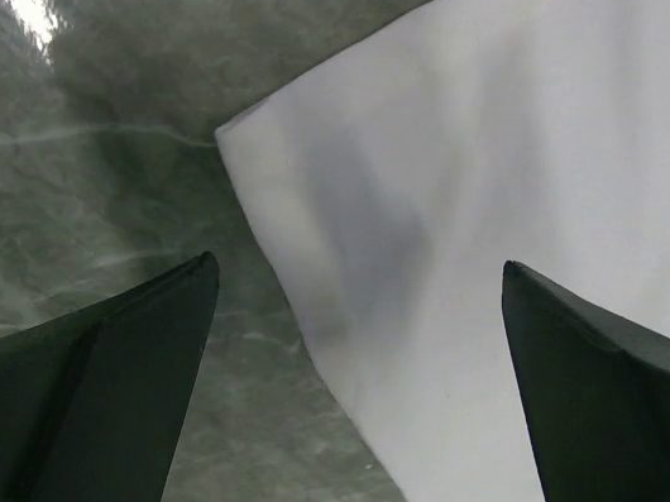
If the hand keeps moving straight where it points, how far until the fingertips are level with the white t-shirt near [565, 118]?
The white t-shirt near [565, 118] is 7.9 cm ahead.
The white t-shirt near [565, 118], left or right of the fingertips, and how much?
8.3 cm right, more or less.
